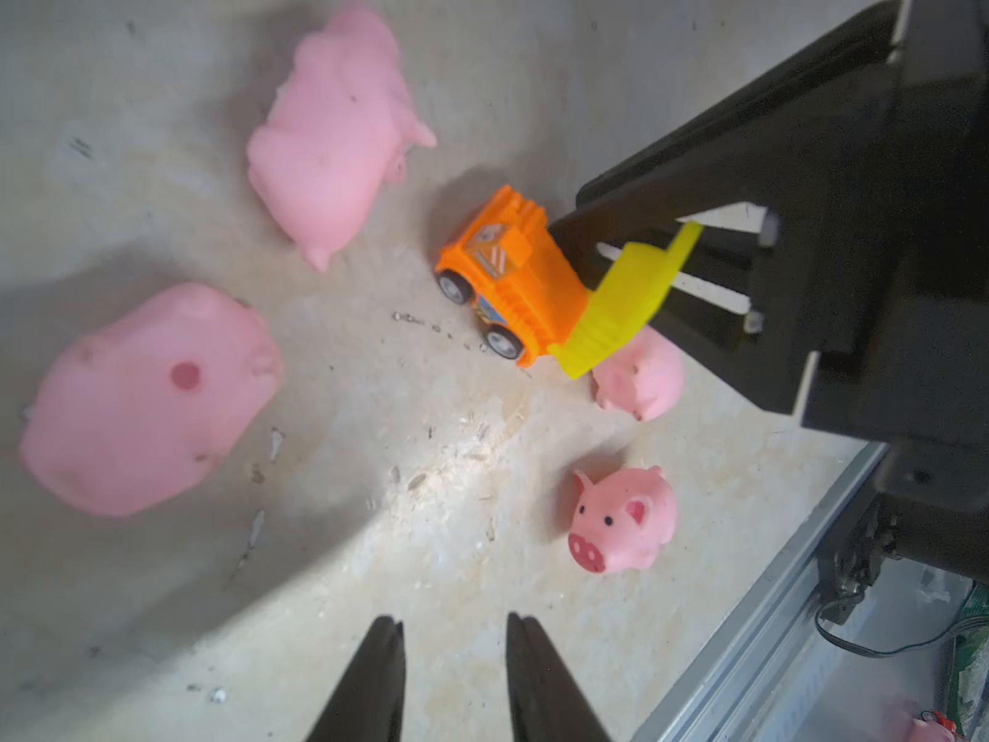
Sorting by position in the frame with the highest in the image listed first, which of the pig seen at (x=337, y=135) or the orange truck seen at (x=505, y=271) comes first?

The pig

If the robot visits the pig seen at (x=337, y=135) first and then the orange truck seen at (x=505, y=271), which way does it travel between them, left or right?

Right

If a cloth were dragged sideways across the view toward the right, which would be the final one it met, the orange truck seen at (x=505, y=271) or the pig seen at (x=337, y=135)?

The orange truck

